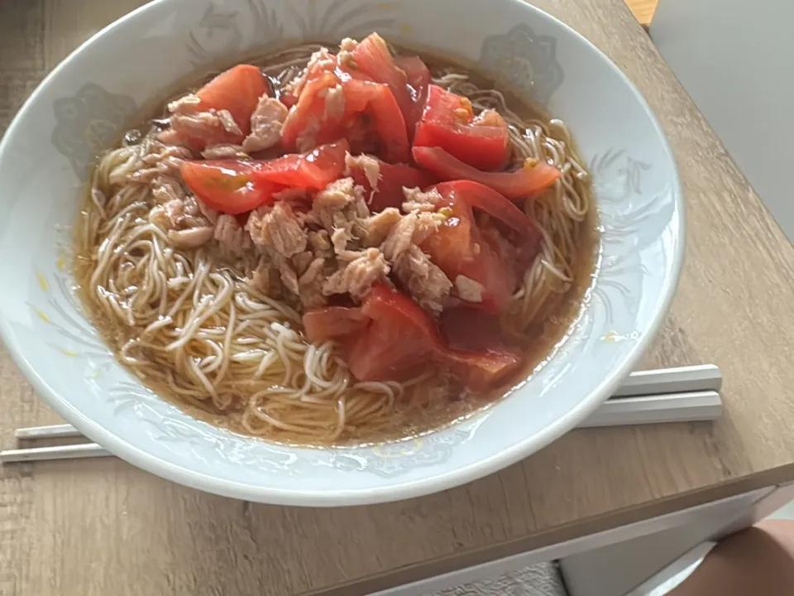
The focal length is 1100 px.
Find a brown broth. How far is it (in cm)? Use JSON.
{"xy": [430, 419], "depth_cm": 30.9}
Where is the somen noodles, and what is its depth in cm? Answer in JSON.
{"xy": [261, 296], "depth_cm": 32.9}
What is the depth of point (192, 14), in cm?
35.0
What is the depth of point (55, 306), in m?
0.304
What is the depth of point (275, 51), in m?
0.372
